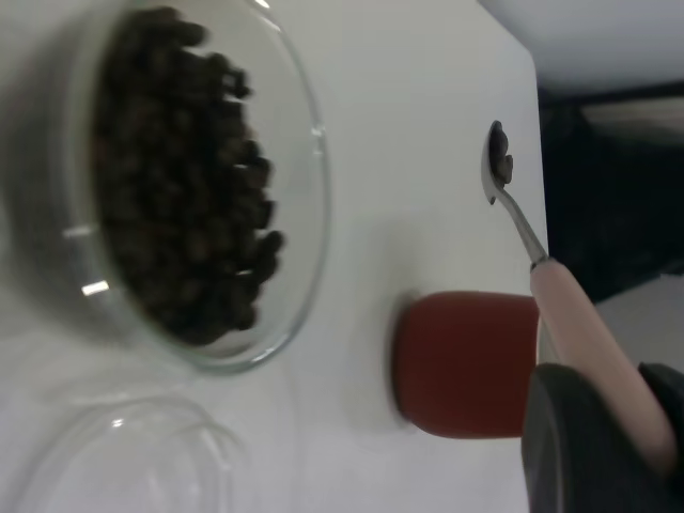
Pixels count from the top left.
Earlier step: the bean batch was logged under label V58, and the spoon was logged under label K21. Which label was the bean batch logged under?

Label V58

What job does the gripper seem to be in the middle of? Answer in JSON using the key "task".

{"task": "scooping dark beans with a spoon to move them"}

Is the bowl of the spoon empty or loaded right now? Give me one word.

Loaded

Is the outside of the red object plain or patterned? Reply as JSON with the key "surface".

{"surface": "plain"}

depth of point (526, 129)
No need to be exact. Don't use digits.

eighty-two centimetres

